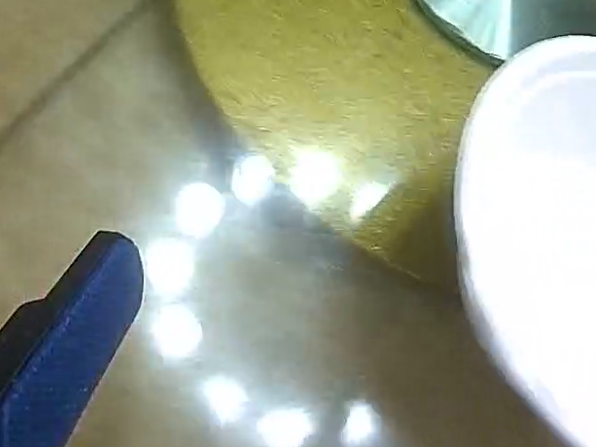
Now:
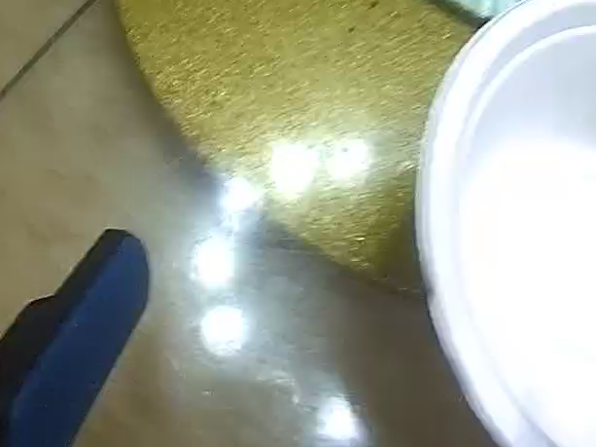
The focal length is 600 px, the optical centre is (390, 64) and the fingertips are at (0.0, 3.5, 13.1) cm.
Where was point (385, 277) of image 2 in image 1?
[399, 266]
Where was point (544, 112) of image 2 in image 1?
[543, 138]
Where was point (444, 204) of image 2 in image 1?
[474, 206]
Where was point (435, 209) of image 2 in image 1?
[466, 210]
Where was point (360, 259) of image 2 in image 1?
[378, 248]
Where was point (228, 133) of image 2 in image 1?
[275, 135]
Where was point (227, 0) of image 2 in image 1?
[271, 18]
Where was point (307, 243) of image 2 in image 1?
[335, 234]
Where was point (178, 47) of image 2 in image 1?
[230, 55]
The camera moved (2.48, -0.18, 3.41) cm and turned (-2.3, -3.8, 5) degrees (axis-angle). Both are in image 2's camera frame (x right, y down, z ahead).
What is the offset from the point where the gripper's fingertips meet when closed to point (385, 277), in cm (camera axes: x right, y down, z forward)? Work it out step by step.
In image 1: (399, 266)
Lens distortion: small
With the camera's turn undone = (399, 266) rotated by (2.3, 3.8, -5) degrees = (455, 237)
Disparity in x = 455 - 385 = 70 px
Pixels from centre = 455 - 390 = 65 px
Depth = (focal length * move right - pixels from centre * move ahead) / disparity = (600 * 2.48 - 65 * 3.41) / 70 = (1488 - 221.65) / 70 = 1266.35 / 70 = 18.1 cm
Right of the camera ~ -0.1 cm
Down from the camera ~ 6.7 cm
Offset = (right, down, depth) - fingertips = (-0.1, 6.7, 18.1) - (0.0, 3.5, 13.1) = (-0.1, 3.2, 5.0) cm
Would closing now pinch that exact spot? no
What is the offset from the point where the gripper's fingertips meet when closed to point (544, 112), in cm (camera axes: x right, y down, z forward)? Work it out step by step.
In image 1: (543, 138)
Lens distortion: small
With the camera's turn undone = (543, 138) rotated by (2.3, 3.8, -5) degrees = (590, 99)
Disparity in x = 590 - 544 = 46 px
Pixels from centre = 590 - 390 = 200 px
Depth = (focal length * move right - pixels from centre * move ahead) / disparity = (600 * 2.48 - 200 * 3.41) / 46 = (1488 - 682) / 46 = 806 / 46 = 17.5 cm
Right of the camera ~ 4.7 cm
Down from the camera ~ 1.5 cm
Offset = (right, down, depth) - fingertips = (4.7, 1.5, 17.5) - (0.0, 3.5, 13.1) = (4.7, -2.0, 4.4) cm
Would closing now pinch that exact spot? no
